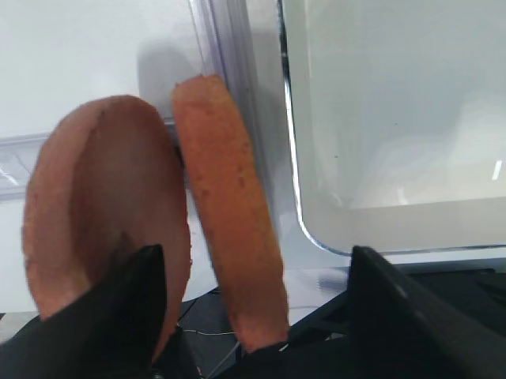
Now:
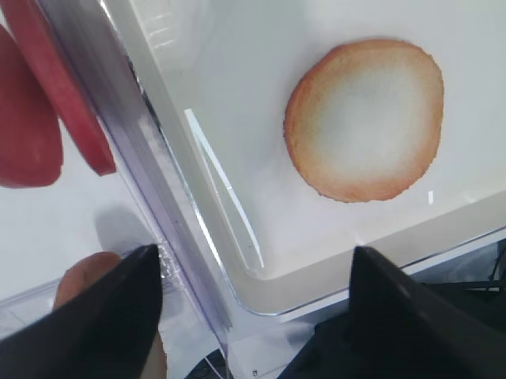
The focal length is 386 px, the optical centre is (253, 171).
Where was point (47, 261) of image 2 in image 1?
[69, 100]
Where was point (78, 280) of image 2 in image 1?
[90, 117]
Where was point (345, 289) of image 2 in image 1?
[455, 249]
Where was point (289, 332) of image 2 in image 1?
[323, 277]
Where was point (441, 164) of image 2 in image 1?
out of view
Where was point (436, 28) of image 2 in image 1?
out of view
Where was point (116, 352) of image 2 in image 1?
on the gripper
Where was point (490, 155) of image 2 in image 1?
out of view
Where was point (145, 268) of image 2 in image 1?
on the gripper
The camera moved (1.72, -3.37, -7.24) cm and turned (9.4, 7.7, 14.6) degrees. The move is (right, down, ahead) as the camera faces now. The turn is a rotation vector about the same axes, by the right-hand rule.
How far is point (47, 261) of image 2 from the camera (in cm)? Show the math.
In image 1: (69, 100)
Lens distortion: small
With the camera's turn undone = (69, 100) rotated by (-9.4, -7.7, -14.6) degrees = (-2, 219)
Disparity in x = -2 - 47 = -49 px
Pixels from centre = -2 - 253 = -255 px
Depth = (focal length * move right - pixels from centre * move ahead) / disparity = (386 * 1.72 - (-255) * (-7.24)) / (-49) = (663.92 - 1846.2) / (-49) = -1182.28 / (-49) = 24.1 cm
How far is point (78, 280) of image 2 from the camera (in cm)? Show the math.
In image 1: (90, 117)
Lens distortion: small
With the camera's turn undone = (90, 117) rotated by (-9.4, -7.7, -14.6) degrees = (24, 231)
Disparity in x = 24 - 78 = -54 px
Pixels from centre = 24 - 253 = -229 px
Depth = (focal length * move right - pixels from centre * move ahead) / disparity = (386 * 1.72 - (-229) * (-7.24)) / (-54) = (663.92 - 1657.96) / (-54) = -994.04 / (-54) = 18.4 cm
